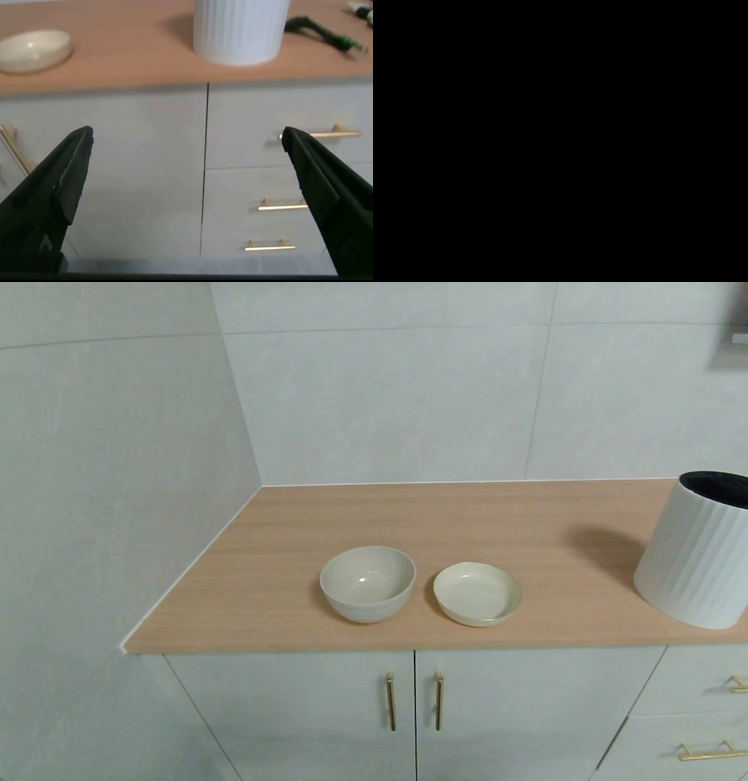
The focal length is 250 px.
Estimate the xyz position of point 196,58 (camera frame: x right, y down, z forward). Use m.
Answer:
(0.016, -0.130, 0.408)

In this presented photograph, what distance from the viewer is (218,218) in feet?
2.170

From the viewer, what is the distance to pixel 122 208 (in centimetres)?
62.3

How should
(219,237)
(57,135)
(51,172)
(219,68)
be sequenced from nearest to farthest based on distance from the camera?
(51,172)
(219,68)
(57,135)
(219,237)

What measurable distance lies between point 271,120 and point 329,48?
14.5 centimetres

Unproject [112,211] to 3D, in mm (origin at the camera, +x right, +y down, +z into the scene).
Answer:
(-188, 182, 631)

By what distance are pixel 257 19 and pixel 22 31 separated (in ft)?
1.619

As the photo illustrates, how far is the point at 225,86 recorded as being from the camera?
1.315ft

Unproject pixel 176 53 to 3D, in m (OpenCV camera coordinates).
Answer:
(-0.017, -0.145, 0.425)

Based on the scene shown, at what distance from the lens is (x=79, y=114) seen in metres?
0.420

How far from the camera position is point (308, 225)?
0.701m

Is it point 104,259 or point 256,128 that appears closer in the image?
point 256,128

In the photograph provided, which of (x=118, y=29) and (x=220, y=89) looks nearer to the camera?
(x=220, y=89)

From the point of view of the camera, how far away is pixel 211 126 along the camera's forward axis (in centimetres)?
45.3

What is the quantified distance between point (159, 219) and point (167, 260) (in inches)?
11.24

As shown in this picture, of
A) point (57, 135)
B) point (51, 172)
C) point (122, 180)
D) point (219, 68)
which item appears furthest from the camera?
point (122, 180)

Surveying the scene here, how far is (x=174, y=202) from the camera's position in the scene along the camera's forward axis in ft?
1.988

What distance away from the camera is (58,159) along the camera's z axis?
91 mm

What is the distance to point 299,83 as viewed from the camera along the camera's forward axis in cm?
40.3

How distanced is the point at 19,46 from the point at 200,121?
0.347 metres

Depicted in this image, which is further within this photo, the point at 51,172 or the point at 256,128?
the point at 256,128

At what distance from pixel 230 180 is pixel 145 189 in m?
0.189

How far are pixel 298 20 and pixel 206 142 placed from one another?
0.892 feet
